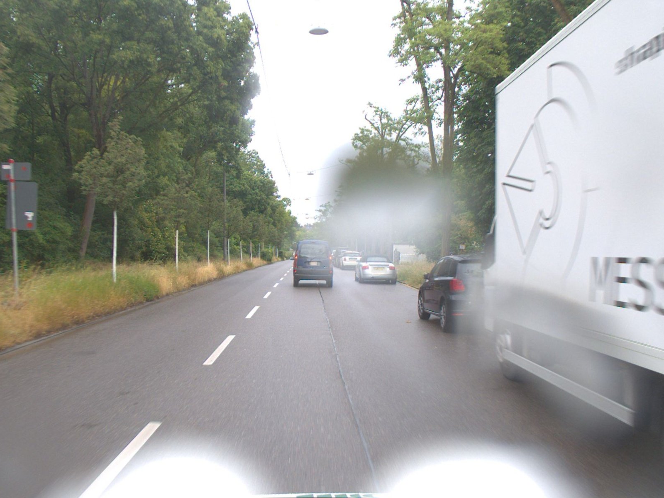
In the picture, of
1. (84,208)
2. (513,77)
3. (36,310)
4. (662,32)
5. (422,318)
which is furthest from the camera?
(84,208)

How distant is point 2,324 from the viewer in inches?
416

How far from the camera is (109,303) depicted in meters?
15.8

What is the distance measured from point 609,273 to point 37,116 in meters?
39.0

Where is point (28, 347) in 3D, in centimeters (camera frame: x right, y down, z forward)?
(-483, 150, 1055)

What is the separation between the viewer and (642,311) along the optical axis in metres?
4.50

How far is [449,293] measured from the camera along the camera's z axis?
12.7 metres

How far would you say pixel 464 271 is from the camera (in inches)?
499

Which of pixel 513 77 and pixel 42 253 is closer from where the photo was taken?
pixel 513 77

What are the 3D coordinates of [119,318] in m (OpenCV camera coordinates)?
(-4.85, 1.51, 15.21)

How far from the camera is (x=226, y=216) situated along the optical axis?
148 feet

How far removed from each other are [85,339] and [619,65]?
963 cm

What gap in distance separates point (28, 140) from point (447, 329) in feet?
107

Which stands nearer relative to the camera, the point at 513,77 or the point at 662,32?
the point at 662,32

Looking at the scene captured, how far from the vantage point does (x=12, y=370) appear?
8.74 m

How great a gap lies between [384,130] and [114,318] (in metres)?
37.5

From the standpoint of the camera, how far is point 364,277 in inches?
1254

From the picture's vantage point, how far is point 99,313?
14.9 metres

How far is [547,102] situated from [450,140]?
21.8 m

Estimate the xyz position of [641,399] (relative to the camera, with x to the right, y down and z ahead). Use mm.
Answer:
(2151, 1000, 4726)

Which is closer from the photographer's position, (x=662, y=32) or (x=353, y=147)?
(x=662, y=32)

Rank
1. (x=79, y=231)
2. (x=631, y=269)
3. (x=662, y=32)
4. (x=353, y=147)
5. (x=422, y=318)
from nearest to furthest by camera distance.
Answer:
(x=662, y=32)
(x=631, y=269)
(x=422, y=318)
(x=79, y=231)
(x=353, y=147)

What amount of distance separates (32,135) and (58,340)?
29799 millimetres
